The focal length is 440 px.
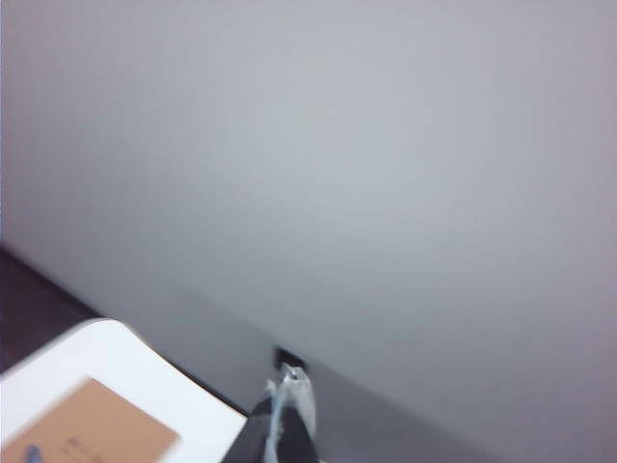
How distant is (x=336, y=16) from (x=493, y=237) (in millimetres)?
403

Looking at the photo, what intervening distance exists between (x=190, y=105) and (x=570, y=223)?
2.330 feet

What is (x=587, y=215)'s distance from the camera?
579 mm

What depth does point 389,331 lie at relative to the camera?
86.3 centimetres

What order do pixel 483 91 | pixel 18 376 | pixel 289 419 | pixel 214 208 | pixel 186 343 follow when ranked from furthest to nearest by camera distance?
pixel 186 343 → pixel 214 208 → pixel 18 376 → pixel 483 91 → pixel 289 419

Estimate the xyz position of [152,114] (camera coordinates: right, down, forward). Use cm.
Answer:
(-35.4, -25.4, 96.5)

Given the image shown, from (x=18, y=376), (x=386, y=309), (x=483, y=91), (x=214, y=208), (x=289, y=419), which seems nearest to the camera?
(x=289, y=419)

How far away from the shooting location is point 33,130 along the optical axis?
1.270 m

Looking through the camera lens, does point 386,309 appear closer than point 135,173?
Yes

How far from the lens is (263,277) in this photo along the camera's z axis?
3.312ft

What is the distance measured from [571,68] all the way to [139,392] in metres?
0.724

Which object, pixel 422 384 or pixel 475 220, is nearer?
pixel 475 220

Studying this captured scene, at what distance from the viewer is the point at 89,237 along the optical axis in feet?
4.444

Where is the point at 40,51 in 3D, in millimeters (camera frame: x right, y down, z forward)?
(-670, -437, 1073)

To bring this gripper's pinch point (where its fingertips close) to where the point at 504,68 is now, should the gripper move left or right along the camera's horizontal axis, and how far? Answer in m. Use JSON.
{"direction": "right", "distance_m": 0.251}

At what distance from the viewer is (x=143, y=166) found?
42.15 inches

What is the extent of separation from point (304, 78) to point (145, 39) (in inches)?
14.85

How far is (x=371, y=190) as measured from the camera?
745 mm

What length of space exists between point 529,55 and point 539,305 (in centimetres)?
36.2

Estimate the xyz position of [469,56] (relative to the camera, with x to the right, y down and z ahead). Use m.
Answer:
(0.203, -0.227, 0.576)

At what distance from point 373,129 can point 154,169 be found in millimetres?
594

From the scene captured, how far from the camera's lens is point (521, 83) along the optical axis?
0.555m

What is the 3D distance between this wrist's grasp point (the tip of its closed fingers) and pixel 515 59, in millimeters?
577

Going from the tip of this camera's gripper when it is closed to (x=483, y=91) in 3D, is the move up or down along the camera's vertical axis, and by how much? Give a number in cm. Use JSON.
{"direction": "up", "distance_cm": 22.2}

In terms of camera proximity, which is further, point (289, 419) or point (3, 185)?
point (3, 185)

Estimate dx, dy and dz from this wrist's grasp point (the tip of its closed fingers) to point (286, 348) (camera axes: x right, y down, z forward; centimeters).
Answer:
(-5.8, 25.4, 98.2)

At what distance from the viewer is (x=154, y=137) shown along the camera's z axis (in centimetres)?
99.9
